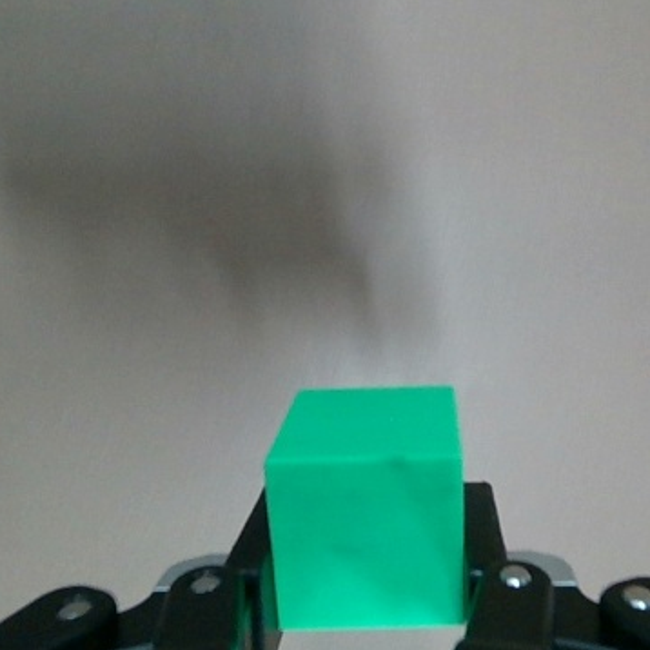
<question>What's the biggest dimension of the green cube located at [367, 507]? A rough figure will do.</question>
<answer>5 cm</answer>
